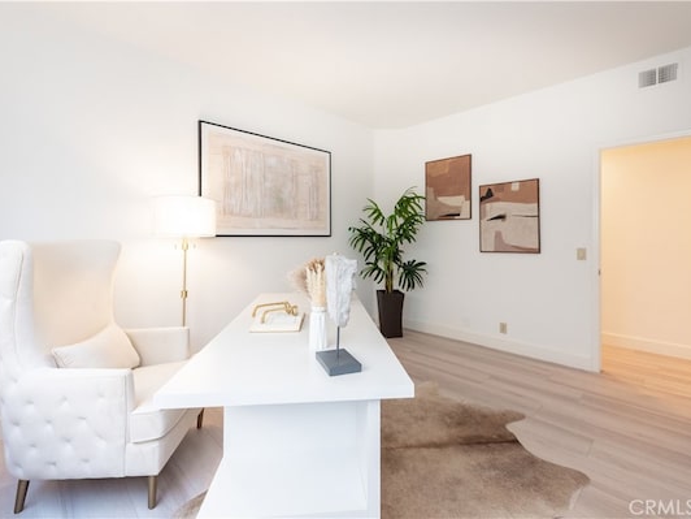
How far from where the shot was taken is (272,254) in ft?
11.2

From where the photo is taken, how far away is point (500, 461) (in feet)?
5.73

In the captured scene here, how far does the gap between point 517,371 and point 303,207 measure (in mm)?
2606

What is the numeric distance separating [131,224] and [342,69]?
2091 mm

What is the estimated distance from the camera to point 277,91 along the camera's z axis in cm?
329

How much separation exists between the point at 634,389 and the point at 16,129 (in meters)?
4.64

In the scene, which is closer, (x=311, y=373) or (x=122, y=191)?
(x=311, y=373)

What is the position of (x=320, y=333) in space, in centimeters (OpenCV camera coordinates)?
(-9, 27, 121)

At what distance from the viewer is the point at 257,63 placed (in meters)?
2.74

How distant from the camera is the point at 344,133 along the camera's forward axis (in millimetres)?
4078

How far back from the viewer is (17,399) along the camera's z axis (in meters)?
1.37

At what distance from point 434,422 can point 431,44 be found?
2.62 m

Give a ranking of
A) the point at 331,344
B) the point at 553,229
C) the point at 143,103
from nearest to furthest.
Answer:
1. the point at 331,344
2. the point at 143,103
3. the point at 553,229

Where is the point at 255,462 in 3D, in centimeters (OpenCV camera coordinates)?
(-32, 72, 119)

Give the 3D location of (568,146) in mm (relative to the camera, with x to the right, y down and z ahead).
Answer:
(2055, -1041, 3096)

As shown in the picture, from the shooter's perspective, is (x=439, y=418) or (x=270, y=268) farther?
(x=270, y=268)

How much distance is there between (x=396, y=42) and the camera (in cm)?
243

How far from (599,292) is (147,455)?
3.47 m

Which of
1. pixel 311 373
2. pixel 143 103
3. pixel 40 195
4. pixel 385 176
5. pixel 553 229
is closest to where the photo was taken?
pixel 311 373

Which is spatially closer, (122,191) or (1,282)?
(1,282)

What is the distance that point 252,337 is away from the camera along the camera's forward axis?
1.39 m

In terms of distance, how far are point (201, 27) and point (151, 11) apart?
0.30m

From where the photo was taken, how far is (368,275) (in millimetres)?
4398
